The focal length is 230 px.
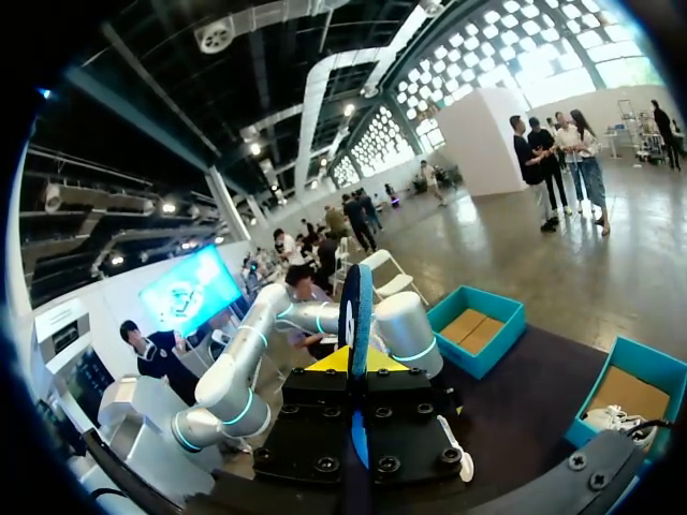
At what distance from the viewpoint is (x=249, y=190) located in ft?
23.471

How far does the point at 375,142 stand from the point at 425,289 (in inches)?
251.03

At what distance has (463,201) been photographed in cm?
589.5

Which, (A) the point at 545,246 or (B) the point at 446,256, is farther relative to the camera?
(B) the point at 446,256

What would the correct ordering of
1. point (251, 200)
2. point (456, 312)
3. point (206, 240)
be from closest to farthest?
point (456, 312)
point (206, 240)
point (251, 200)

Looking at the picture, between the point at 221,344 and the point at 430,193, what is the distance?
24.719 ft

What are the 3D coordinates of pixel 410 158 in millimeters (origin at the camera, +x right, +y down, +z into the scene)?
(1868, -3780, 7337)

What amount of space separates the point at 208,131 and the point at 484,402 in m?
6.763

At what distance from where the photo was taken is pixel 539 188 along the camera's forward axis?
7.699ft

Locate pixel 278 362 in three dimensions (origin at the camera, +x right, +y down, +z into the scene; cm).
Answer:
(-120.8, 149.0, 304.6)

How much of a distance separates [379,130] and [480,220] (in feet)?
17.011

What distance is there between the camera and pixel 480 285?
7.833 feet

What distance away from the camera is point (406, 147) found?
23.587 feet

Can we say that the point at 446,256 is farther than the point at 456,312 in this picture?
Yes

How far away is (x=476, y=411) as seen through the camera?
1.794ft

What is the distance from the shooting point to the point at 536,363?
553mm

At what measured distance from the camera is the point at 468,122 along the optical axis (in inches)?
173.79
